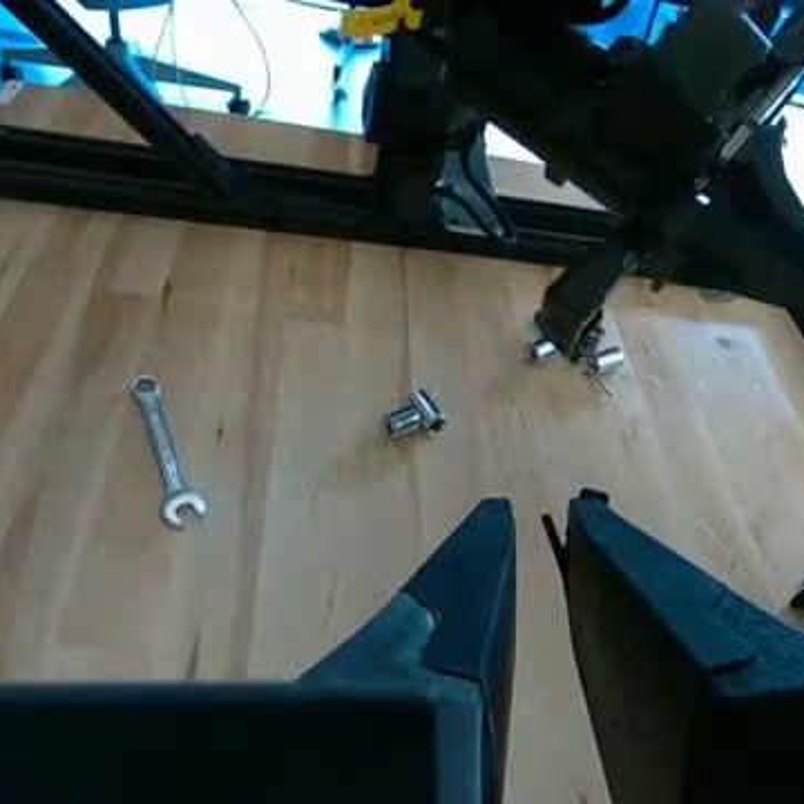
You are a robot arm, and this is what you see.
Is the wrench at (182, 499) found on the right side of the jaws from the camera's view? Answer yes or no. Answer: No
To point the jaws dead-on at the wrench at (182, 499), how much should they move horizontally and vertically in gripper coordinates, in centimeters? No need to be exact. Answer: It's 17 cm to the left and 13 cm down.
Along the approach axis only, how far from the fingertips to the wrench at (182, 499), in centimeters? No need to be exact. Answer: It's 25 cm.
